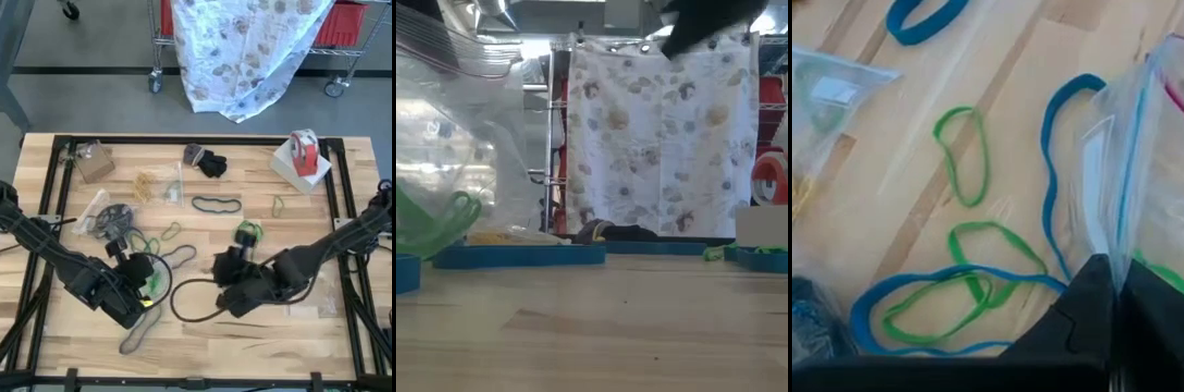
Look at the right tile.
I want to know how far point x=1142, y=20 is from the camera. A rough figure will do. 29 centimeters
From the camera, how far is point x=999, y=274? A rough figure will do. 27 centimeters
how far away is point x=881, y=305 from the camera in this shot
A rough figure will do. 29 centimeters
